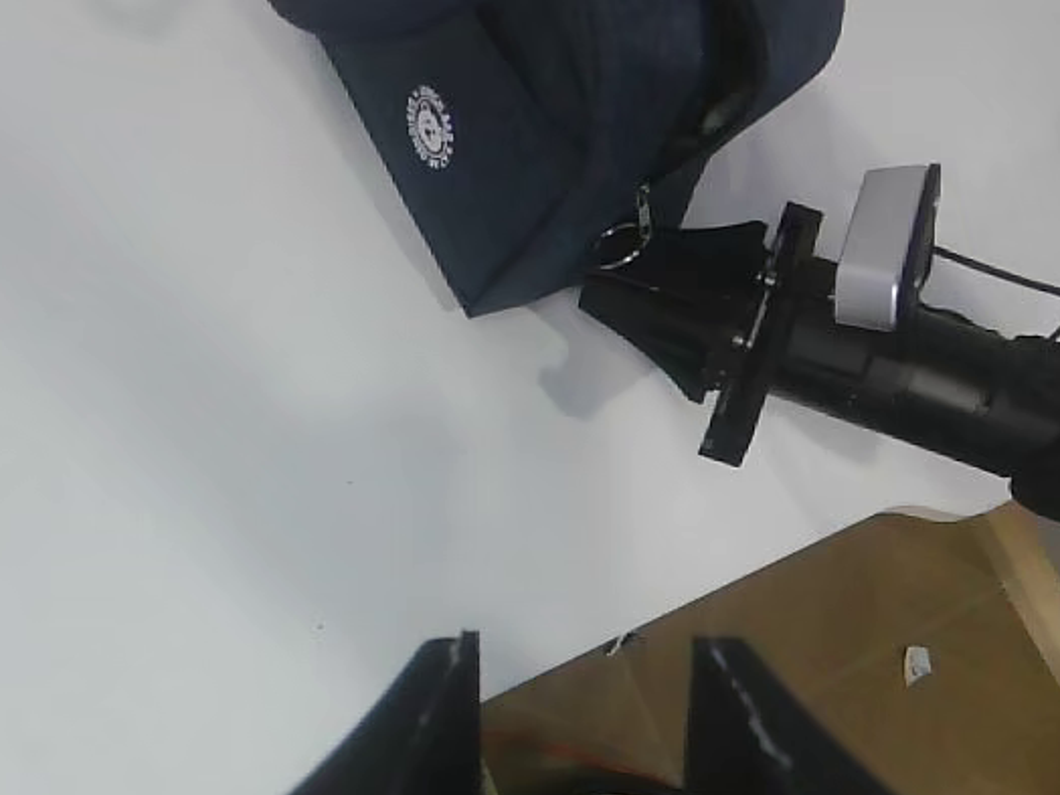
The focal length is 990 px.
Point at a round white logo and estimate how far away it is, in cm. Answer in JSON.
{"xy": [427, 108], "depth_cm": 41.7}
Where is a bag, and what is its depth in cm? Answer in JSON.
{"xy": [520, 116], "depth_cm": 37.8}
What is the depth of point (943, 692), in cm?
142.2
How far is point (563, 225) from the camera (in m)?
0.410
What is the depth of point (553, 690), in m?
1.267
